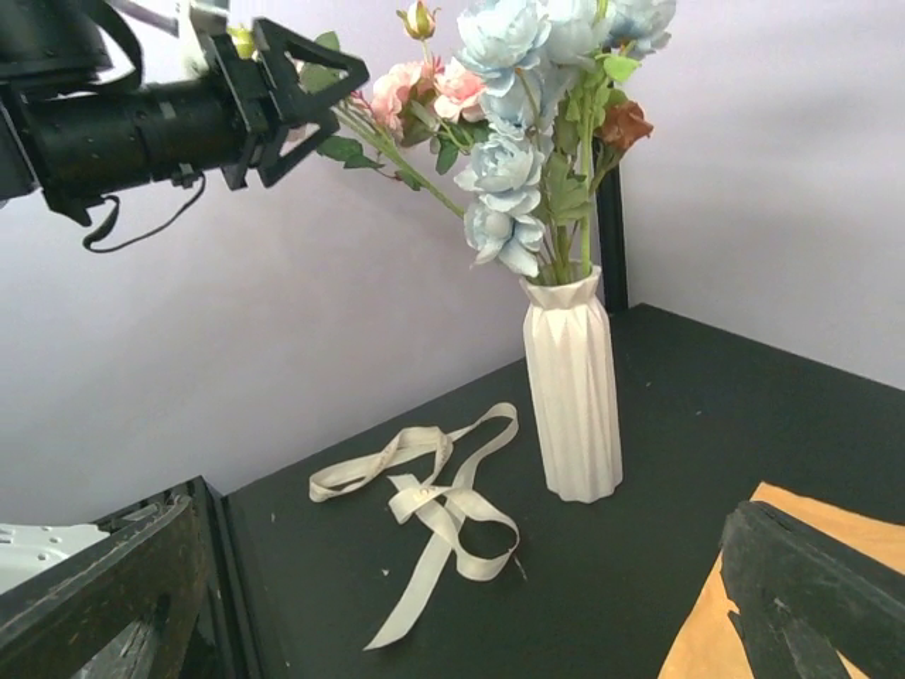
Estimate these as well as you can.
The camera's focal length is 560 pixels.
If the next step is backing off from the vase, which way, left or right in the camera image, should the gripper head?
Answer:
left
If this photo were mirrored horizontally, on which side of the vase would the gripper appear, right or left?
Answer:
right
